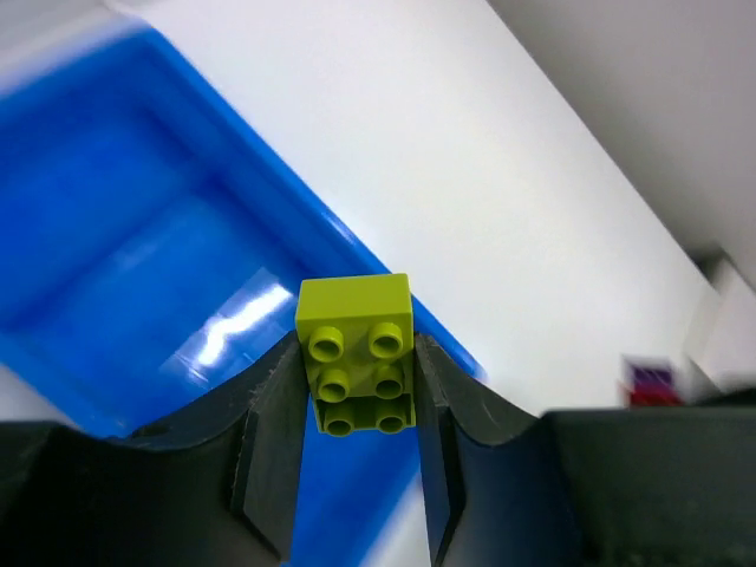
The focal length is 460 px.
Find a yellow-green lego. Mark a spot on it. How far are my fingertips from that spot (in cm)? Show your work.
Where the fingertips would meet: pixel (361, 341), depth ≈ 14.9 cm
Yellow-green lego: pixel (356, 336), depth ≈ 13.2 cm
Forward = object depth − fingertip depth = 13.2 − 14.9 = -1.7 cm
Right of the fingertips ≈ -0.1 cm
Down from the fingertips ≈ -0.4 cm
Distance = √(forward² + right² + down²) = √((-1.7)² + (-0.1)² + (-0.4)²) = 1.7 cm
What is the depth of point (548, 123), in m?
0.59
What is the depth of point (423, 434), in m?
0.12
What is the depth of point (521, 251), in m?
0.52
